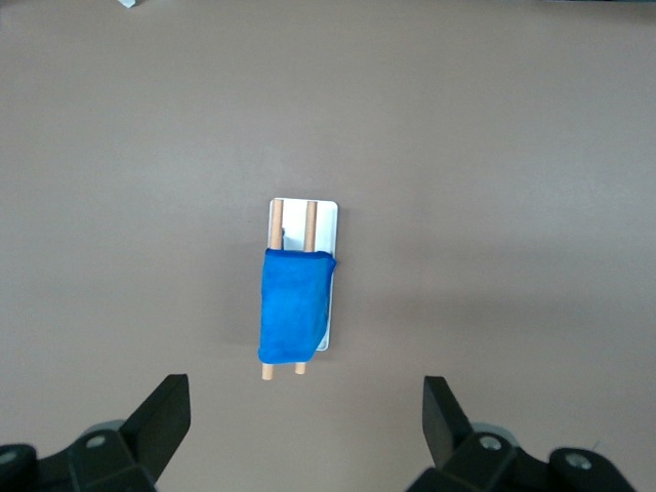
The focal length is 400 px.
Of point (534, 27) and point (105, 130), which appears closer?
point (534, 27)

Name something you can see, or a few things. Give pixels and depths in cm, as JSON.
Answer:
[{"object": "towel", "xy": [295, 309], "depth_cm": 52.9}]

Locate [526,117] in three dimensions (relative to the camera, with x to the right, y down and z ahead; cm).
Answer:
(30.0, -20.4, 60.5)

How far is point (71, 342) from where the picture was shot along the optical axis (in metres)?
0.680

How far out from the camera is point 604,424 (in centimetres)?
63.9

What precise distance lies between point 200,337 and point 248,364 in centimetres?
9.3

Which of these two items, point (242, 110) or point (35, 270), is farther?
point (35, 270)

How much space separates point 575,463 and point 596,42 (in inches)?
27.55

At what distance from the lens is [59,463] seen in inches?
4.44

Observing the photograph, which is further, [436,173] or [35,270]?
[35,270]

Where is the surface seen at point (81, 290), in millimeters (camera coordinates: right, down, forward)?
(-425, 68, 670)

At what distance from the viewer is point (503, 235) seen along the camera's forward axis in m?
0.623

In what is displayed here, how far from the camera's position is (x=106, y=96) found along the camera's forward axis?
64.0 centimetres

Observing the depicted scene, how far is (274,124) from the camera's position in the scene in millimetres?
628

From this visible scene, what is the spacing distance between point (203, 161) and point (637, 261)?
2.306 feet

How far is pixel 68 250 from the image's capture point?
0.666 m

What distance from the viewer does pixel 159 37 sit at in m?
0.627

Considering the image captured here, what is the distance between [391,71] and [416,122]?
3.46 inches
